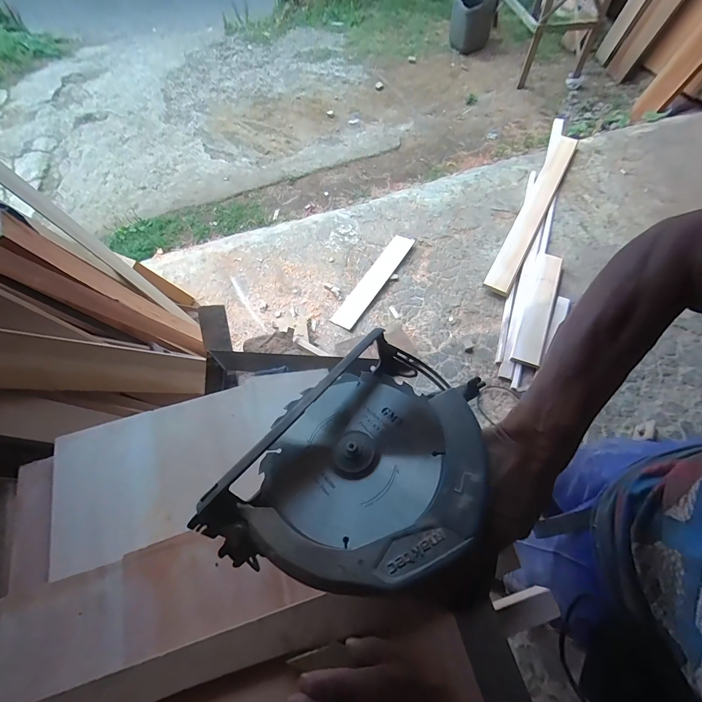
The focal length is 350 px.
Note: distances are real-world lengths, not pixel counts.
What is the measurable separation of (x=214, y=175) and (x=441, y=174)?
138.6 cm

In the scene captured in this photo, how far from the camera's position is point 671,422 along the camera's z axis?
1.335m

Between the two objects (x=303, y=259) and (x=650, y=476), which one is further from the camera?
(x=303, y=259)

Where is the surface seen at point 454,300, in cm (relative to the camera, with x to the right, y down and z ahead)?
(47.4, -22.9, 161.5)

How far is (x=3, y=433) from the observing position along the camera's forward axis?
0.596m

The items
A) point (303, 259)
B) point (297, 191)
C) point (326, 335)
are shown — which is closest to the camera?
point (326, 335)

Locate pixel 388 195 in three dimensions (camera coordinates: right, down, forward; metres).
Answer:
(0.211, -0.869, 1.970)

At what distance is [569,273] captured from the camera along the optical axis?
65.79 inches

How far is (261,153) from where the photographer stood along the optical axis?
235.0 centimetres

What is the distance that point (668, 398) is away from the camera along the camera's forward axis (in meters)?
1.380

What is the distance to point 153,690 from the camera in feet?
1.226

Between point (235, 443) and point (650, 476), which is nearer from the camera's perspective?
point (650, 476)

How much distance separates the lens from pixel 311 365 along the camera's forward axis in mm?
696

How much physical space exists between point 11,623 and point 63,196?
100.61 inches

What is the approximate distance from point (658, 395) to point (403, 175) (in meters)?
1.699

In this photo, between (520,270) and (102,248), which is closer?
(102,248)

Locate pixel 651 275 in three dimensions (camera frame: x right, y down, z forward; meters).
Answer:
(0.263, -0.066, 0.308)

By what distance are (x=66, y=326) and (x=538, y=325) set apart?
1.608 meters

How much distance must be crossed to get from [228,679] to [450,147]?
103.36 inches

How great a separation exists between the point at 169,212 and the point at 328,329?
1.251 meters

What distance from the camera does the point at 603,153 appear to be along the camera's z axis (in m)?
2.110

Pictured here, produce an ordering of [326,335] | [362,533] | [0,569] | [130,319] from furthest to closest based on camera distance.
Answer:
1. [326,335]
2. [130,319]
3. [0,569]
4. [362,533]

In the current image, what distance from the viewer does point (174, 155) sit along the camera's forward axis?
7.604ft
